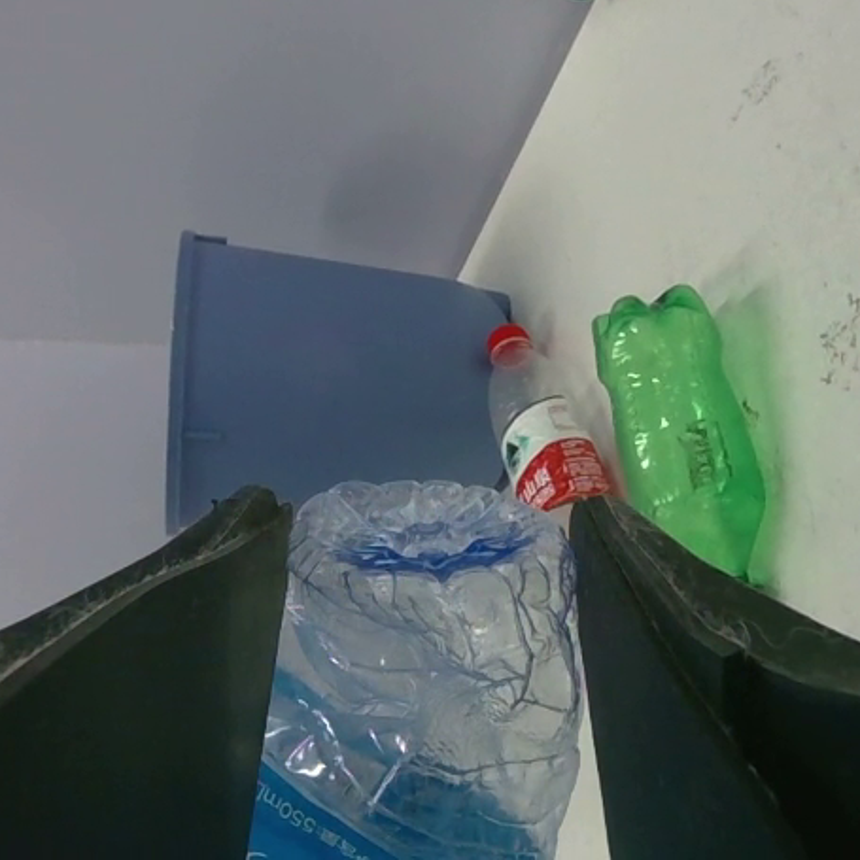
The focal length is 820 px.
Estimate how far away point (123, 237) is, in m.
0.78
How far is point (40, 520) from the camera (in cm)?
81.7
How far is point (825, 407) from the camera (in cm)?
34.4
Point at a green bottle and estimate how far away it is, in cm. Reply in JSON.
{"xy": [690, 464], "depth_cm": 36.2}
